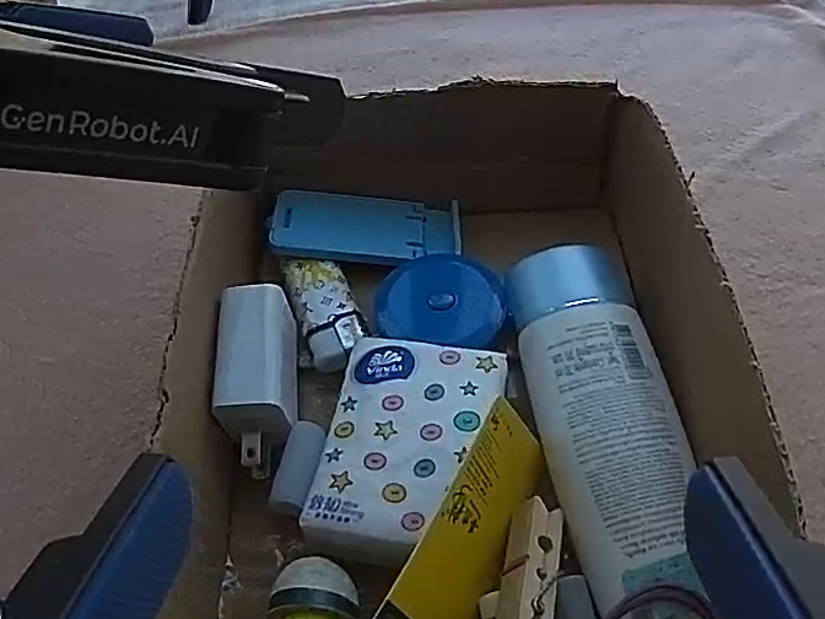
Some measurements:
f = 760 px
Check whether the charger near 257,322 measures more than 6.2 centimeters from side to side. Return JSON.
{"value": false}
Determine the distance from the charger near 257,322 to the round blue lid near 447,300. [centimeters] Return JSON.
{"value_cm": 7.2}
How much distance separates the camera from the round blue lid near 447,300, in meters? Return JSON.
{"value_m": 0.282}
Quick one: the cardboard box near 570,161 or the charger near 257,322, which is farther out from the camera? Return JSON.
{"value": "cardboard box"}
